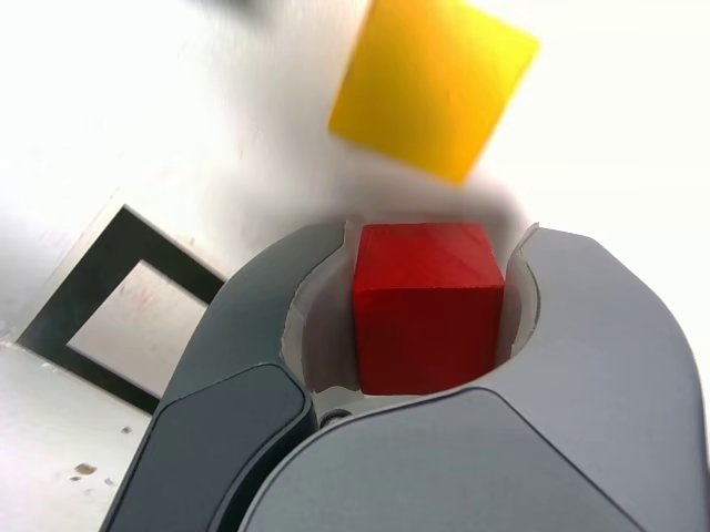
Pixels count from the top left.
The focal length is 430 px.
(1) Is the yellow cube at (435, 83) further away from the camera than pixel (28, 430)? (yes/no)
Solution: No
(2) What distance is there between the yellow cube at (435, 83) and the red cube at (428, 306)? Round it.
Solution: 7 cm
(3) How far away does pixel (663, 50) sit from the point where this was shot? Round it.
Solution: 13 cm
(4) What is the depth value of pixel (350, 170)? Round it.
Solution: 16 cm
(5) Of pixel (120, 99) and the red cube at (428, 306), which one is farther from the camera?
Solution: Pixel (120, 99)
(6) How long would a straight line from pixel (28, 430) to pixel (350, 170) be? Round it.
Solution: 24 cm
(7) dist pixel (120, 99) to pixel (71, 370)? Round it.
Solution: 15 cm
